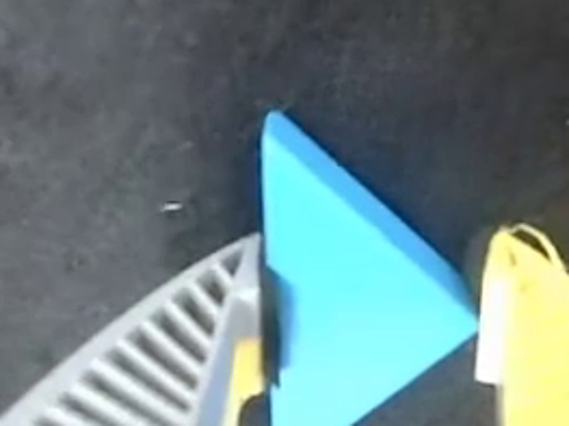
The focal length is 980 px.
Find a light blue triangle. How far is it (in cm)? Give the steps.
Position in the image: (340, 295)
Endpoints: (272, 293), (465, 284)
Size in the image = sqrt((465 - 272)**2 + (293 - 284)**2) = 193 px
Actual size ~ 2.1 cm
Distance from the camera = focal length * actual size / size in the image = 980 * 2.1 / 193 = 10.7 cm
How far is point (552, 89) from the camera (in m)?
0.101
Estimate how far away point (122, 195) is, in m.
0.105
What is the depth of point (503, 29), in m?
0.098
